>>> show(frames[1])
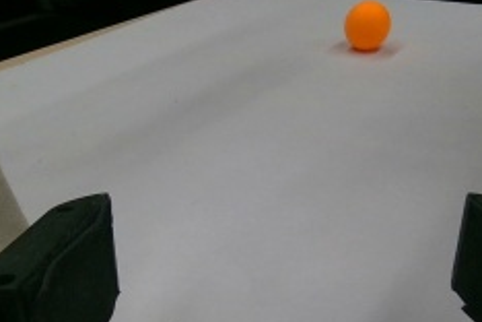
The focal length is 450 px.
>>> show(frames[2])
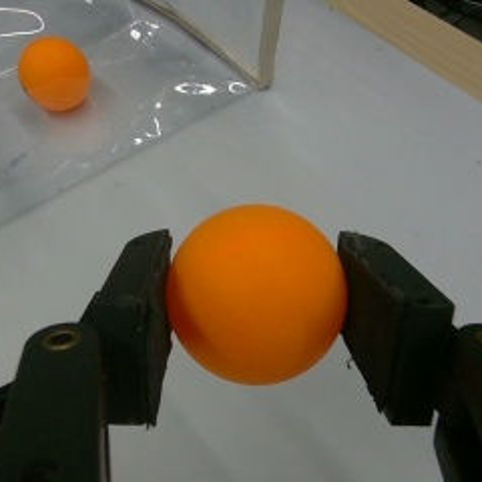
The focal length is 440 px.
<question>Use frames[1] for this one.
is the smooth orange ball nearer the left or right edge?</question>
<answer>right</answer>
